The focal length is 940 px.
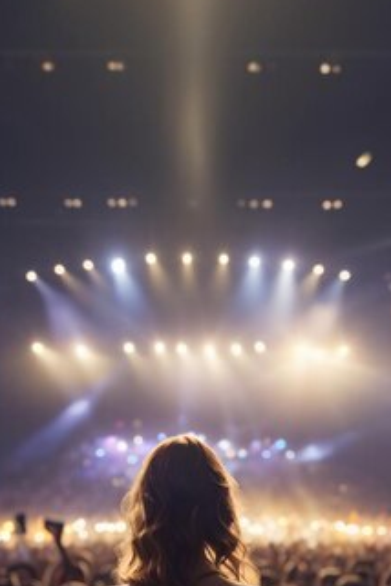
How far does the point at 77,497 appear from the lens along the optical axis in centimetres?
2817

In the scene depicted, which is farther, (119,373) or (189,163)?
(119,373)

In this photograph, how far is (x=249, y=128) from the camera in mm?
15945

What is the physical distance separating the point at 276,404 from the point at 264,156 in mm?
13889

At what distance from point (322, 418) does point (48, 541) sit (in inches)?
414

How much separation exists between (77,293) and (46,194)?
378 inches

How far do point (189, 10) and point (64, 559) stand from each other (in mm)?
7492

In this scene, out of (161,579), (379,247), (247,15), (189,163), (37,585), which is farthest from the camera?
(379,247)

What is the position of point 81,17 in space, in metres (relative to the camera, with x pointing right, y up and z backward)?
(-1.53, 3.68, -12.94)

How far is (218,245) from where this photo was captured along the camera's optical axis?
20157 mm

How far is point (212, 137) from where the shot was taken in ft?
52.6

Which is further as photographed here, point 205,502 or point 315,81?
point 315,81

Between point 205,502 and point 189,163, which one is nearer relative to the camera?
point 205,502

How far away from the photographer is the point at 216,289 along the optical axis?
26.7 metres

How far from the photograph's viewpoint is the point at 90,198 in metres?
18.1

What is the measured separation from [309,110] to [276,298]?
12.4 m

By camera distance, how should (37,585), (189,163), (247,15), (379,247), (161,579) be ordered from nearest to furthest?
(161,579) < (37,585) < (247,15) < (189,163) < (379,247)

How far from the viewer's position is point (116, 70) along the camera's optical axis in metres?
14.3

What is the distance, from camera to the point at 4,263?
23134mm

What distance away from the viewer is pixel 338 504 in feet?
91.7

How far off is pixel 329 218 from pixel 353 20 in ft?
25.2

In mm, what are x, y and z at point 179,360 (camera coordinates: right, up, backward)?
(-493, -2145, -29564)

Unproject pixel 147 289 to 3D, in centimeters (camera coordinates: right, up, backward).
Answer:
(-139, 9, -2692)
